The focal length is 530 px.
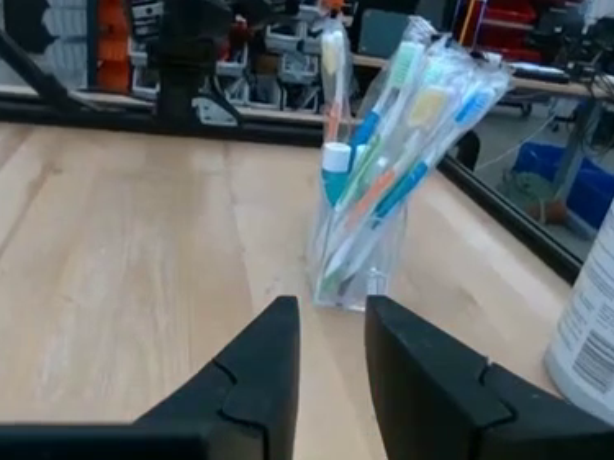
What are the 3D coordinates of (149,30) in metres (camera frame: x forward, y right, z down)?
(0.505, -0.154, -0.195)

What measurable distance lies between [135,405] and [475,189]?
0.509 meters

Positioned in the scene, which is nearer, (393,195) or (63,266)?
(393,195)

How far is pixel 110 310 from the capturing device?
1.152 ft

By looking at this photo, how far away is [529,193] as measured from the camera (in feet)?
9.820

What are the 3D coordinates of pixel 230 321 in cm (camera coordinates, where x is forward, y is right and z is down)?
(36.3, -5.4, 6.3)

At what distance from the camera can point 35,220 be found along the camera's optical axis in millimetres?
441

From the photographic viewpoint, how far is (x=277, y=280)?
1.376 ft

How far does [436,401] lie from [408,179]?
286mm

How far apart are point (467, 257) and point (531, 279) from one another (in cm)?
5.9

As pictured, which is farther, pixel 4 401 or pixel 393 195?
pixel 393 195

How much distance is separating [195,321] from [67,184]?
254mm

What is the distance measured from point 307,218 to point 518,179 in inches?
111.73

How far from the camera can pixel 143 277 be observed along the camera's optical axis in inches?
15.42

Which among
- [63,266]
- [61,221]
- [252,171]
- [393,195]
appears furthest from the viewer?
[252,171]

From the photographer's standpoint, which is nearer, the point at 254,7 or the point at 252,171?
the point at 254,7

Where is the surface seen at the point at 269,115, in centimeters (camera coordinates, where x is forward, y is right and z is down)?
(79.5, -5.8, -17.3)

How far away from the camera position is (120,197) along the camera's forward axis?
51.0 centimetres

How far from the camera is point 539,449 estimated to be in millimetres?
49

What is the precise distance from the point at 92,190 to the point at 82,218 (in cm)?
6.3

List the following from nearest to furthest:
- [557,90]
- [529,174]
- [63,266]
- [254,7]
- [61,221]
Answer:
1. [63,266]
2. [61,221]
3. [254,7]
4. [557,90]
5. [529,174]

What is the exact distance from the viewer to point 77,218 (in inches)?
17.89

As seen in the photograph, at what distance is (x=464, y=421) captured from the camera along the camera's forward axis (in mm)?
62
